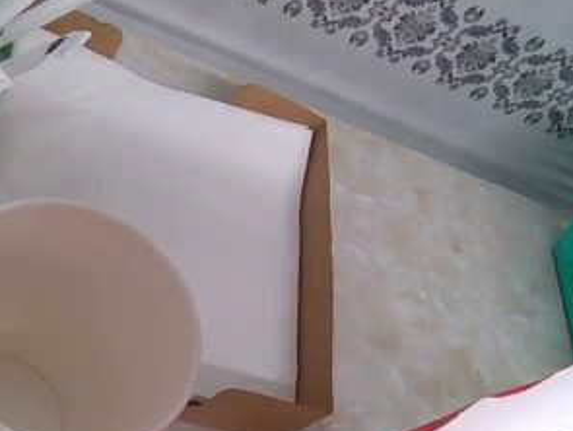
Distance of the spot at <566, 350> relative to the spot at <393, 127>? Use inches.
~8.8 inches
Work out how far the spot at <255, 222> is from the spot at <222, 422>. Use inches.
~5.0 inches
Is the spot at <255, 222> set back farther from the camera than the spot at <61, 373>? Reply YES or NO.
YES
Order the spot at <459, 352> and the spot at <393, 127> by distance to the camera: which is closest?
The spot at <459, 352>
